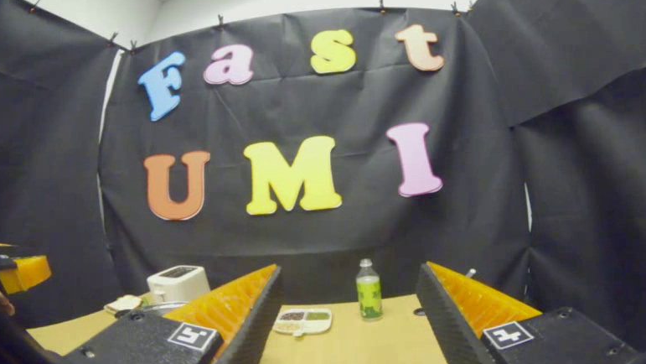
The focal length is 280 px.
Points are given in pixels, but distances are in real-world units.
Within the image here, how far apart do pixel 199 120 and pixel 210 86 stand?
7.27 inches

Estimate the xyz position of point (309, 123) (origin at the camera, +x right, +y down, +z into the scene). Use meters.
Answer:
(-0.055, -0.257, 1.030)

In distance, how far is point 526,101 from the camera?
0.747m

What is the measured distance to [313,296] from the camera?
0.899 meters

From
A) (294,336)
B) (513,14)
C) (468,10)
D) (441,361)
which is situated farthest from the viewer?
(468,10)

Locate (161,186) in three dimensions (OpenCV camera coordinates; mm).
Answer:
(-640, 31, 927)

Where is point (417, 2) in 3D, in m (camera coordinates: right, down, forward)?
(0.500, -1.117, 1.098)

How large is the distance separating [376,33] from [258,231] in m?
1.104

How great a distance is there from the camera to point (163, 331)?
0.232ft

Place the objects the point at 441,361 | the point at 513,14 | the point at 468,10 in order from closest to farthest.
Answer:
1. the point at 441,361
2. the point at 513,14
3. the point at 468,10

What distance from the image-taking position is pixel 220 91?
1048 mm

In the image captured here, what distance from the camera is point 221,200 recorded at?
0.971 m

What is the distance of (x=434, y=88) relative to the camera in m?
0.975

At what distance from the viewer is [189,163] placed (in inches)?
38.18

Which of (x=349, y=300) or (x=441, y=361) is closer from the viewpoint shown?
(x=441, y=361)

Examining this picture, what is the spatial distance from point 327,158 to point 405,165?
0.961 ft

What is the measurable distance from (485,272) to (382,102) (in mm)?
858

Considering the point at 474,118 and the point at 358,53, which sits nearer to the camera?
the point at 474,118

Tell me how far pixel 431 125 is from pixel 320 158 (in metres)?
0.451

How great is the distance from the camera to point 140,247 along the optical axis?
2.847 feet

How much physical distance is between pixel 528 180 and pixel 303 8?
1.450m

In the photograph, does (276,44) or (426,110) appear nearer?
(426,110)

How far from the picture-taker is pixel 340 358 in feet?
1.530
